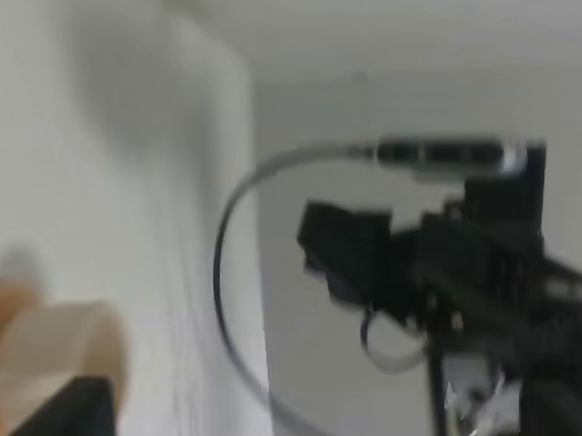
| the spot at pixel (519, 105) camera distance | 30.8 in. |
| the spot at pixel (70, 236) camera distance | 14.8 in. |
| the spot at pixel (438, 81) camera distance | 31.4 in. |
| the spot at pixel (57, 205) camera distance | 14.4 in. |
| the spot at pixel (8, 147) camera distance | 12.8 in. |
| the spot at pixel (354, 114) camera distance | 31.7 in. |
